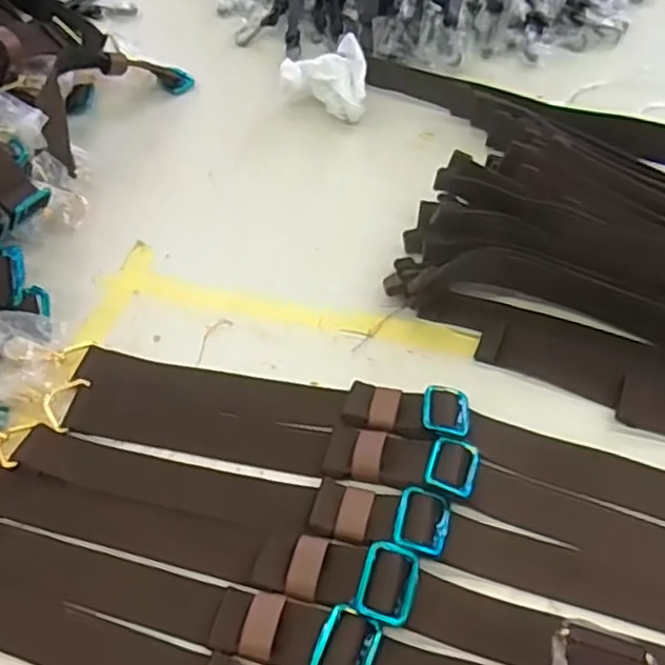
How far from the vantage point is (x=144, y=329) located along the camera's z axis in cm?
56.6

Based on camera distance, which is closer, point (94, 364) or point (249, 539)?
point (249, 539)

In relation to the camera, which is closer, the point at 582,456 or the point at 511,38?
the point at 582,456

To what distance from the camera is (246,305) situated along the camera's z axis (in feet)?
1.901

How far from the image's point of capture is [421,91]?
0.724 meters

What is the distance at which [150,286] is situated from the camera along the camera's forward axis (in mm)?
597

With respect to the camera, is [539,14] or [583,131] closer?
[583,131]

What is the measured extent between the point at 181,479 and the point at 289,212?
10.87 inches

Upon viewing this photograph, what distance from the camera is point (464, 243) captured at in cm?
55.3

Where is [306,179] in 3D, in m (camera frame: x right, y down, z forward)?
(-0.025, -0.146, 0.677)

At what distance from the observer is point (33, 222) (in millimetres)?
626

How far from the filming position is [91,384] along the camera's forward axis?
524 mm

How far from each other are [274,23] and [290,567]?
0.643 meters

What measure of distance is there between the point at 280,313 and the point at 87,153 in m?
0.290

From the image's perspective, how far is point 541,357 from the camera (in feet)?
1.707

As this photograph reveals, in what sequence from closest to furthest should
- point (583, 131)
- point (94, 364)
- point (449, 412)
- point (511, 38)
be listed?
point (449, 412) < point (94, 364) < point (583, 131) < point (511, 38)

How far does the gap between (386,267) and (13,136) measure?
34.6cm

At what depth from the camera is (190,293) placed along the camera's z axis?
1.941 ft

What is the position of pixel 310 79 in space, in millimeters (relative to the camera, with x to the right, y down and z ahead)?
(-22, -257, 719)

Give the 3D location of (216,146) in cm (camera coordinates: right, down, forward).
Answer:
(-11.7, -18.8, 71.6)

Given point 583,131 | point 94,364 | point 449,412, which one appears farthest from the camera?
point 583,131

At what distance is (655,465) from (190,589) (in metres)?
0.302

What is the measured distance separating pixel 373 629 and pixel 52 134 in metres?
0.512
